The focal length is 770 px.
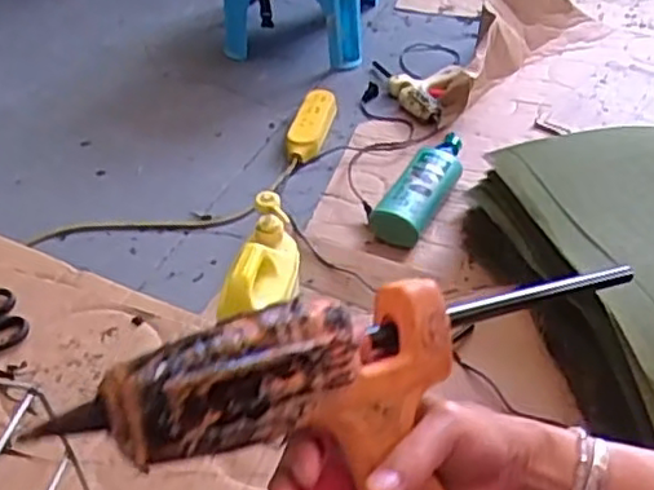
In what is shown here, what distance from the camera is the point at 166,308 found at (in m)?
0.650

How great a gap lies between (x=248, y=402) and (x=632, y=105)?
1.346 meters

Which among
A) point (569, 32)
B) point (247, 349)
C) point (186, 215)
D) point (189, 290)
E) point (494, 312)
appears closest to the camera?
point (247, 349)

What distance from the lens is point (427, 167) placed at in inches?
49.28

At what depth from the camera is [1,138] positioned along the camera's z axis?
1.407m

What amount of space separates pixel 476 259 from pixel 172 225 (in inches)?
18.80

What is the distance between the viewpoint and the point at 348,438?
1.134ft

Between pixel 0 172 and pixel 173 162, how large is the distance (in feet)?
0.906

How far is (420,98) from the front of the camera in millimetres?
1453

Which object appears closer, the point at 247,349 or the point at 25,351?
the point at 247,349

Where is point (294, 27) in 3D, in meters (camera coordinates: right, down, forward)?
(-0.067, -0.488, 1.781)

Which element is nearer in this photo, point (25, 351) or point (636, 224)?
point (25, 351)

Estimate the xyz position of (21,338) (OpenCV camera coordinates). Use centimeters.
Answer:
(-23.3, 7.3, 63.0)

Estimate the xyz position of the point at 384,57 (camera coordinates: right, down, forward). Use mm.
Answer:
(124, -387, 1611)

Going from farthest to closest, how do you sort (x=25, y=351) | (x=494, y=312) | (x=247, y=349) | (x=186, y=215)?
(x=186, y=215), (x=25, y=351), (x=494, y=312), (x=247, y=349)

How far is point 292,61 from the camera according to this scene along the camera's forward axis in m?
1.637

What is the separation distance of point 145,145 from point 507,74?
706mm

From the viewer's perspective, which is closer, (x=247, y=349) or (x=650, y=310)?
(x=247, y=349)

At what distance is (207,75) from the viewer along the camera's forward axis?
1591 millimetres

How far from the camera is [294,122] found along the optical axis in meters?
1.408

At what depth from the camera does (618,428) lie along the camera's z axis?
36.06 inches

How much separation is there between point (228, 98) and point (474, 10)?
61.8cm

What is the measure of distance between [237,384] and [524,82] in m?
1.347
